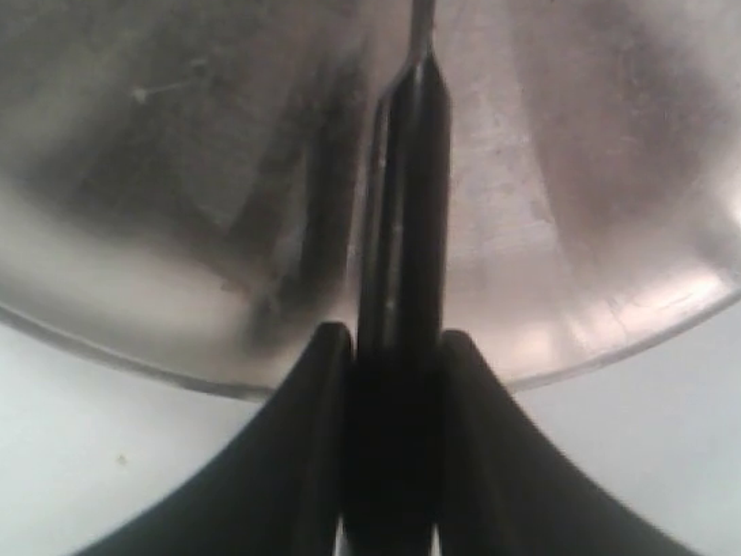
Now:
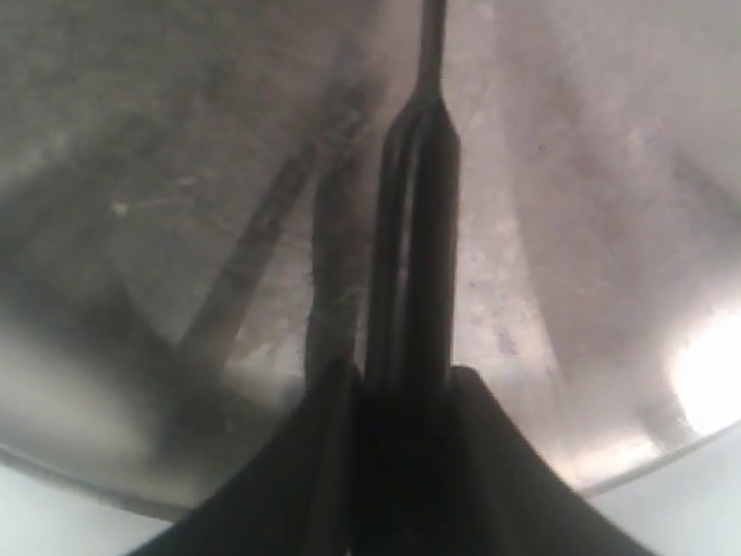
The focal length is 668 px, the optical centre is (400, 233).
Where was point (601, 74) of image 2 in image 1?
out of view
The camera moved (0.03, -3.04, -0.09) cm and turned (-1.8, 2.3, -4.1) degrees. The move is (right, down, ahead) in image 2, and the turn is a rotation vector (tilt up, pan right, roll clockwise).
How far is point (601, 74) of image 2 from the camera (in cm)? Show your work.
Same point in image 1: out of view, so can't triangulate
Estimated depth ≈ 13.8 cm
